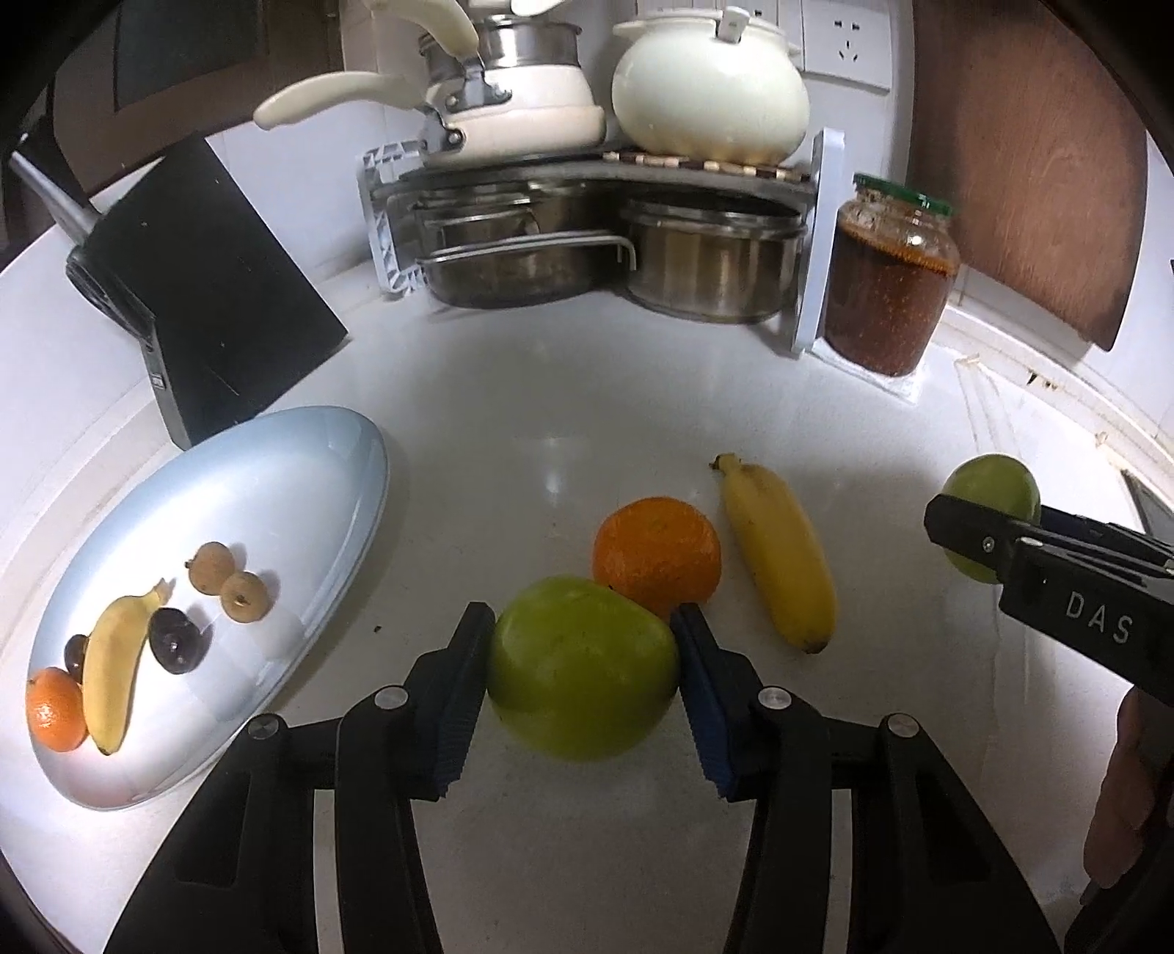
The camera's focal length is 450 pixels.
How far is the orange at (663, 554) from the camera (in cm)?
15.5
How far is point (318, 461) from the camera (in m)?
0.221
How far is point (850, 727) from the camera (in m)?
0.067
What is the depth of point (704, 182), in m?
0.224
